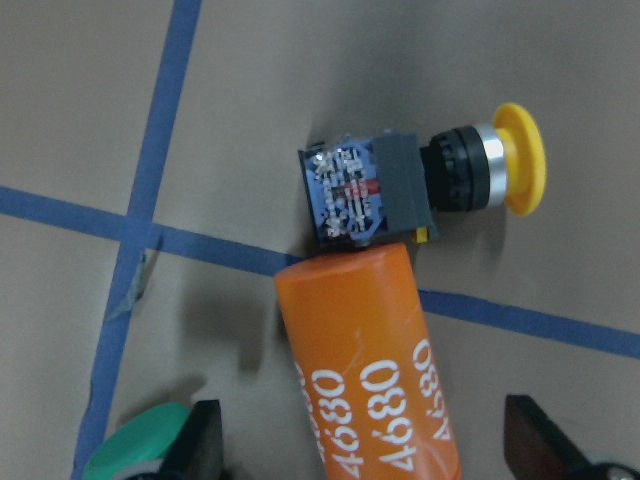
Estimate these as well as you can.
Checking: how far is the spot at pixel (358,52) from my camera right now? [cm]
~17.6 centimeters
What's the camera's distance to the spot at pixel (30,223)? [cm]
~17.5 centimeters
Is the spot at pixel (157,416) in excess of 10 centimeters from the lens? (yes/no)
yes
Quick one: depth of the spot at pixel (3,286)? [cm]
~17.6 centimeters
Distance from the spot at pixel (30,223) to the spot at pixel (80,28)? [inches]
~3.0 inches
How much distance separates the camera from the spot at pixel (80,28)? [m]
~0.171 meters
